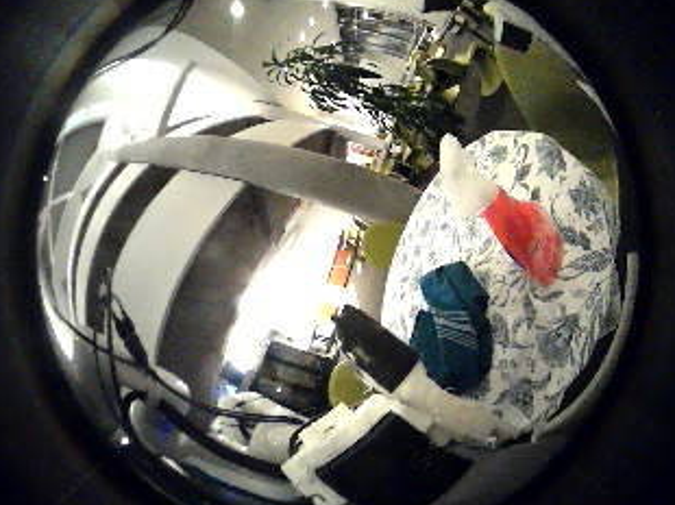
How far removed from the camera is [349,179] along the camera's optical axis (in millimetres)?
1778

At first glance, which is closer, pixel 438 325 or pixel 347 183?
pixel 438 325

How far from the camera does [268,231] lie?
280.7 cm

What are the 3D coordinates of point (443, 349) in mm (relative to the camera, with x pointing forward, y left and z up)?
(263, -206, -192)

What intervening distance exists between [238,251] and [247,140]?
60.69 inches

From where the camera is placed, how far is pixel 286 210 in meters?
3.127

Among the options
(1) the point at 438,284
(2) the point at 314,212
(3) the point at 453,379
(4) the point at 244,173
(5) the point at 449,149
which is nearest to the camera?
(5) the point at 449,149

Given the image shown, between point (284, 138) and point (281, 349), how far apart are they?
447.6 centimetres

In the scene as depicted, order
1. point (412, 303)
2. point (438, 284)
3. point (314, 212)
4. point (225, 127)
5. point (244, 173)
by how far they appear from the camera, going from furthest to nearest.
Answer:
point (314, 212) → point (225, 127) → point (244, 173) → point (412, 303) → point (438, 284)

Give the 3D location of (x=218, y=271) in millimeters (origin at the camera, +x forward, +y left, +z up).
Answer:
(1875, 1542, -252)

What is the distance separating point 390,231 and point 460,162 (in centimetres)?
151.4

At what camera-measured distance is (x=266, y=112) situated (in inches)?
158.09

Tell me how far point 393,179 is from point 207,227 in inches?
85.86

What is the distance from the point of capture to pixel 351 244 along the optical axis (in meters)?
5.887

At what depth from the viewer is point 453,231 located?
47.2 cm

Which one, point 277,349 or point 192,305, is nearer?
point 192,305

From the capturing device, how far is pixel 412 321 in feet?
1.808

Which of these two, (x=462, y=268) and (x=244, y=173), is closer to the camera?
(x=462, y=268)

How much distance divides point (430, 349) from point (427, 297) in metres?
0.153

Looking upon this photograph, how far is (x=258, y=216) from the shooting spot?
2416mm

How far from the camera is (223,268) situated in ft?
6.404

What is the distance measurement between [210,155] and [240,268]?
1.755 meters

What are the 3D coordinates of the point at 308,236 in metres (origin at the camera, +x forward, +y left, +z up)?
(6.230, 1.115, 0.615)
